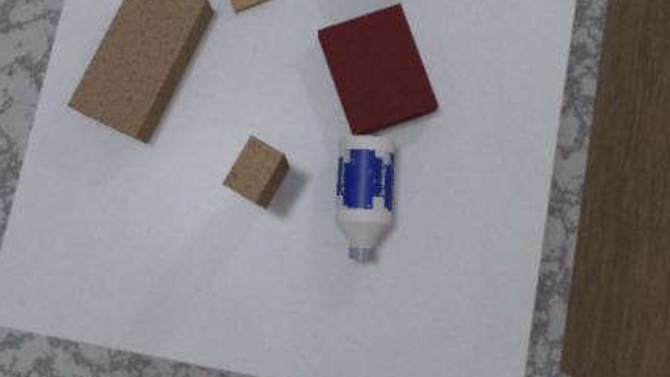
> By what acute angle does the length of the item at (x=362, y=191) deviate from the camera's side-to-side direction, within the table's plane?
87°
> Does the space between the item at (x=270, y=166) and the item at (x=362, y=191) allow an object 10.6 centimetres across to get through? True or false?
false
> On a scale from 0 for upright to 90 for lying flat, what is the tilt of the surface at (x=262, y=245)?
90°
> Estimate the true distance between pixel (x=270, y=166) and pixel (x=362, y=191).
11.8 centimetres
